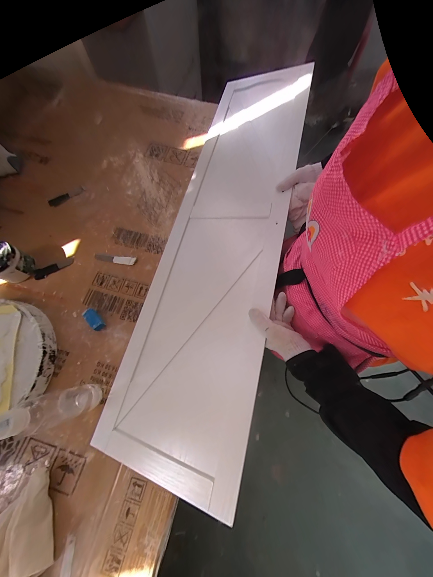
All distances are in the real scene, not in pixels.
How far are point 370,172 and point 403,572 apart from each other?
1.70 m

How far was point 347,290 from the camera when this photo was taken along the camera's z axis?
196 mm

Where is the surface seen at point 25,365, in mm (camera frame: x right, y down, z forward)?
(-423, 172, 444)

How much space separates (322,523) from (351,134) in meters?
1.57

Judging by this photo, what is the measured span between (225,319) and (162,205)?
0.43 metres

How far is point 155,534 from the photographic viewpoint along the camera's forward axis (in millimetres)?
364

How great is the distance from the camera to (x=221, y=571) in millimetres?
900

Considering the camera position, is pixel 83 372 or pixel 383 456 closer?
pixel 383 456

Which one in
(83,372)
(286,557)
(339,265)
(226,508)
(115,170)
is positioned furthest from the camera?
(286,557)

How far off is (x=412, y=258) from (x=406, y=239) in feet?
0.07

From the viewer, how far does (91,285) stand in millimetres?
534

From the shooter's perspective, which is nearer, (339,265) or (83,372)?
(339,265)

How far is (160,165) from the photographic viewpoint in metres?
0.68

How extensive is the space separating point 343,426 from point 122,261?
58.2 centimetres

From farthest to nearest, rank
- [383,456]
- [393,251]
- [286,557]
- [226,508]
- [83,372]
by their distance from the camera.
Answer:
[286,557], [83,372], [226,508], [383,456], [393,251]

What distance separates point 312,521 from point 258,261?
1.37 meters

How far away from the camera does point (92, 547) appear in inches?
14.11

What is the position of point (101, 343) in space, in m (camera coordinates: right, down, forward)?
(-0.276, 0.133, 0.481)

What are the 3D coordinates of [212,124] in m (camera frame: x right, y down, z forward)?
(-0.015, -0.564, 0.686)

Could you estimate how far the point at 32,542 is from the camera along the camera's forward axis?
33.4 cm

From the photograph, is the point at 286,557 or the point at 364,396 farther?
the point at 286,557

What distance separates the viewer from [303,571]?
92.5 cm

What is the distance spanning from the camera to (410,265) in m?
0.15
